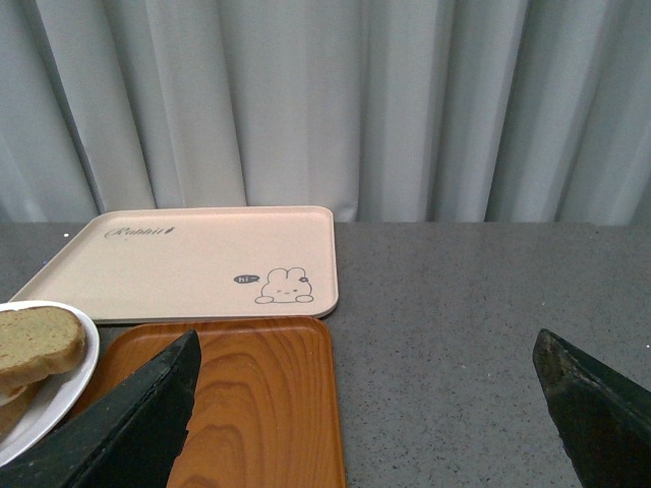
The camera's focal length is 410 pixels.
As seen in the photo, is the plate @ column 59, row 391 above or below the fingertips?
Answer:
Below.
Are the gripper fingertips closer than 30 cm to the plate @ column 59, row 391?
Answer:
No.
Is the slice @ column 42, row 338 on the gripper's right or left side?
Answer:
Left.
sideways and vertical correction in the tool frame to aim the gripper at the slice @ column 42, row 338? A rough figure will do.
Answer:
26 cm to the left, then 17 cm down.
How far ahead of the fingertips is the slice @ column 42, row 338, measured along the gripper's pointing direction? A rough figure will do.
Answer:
About 19 cm.
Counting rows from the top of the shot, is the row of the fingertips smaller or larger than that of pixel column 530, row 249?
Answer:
Larger.
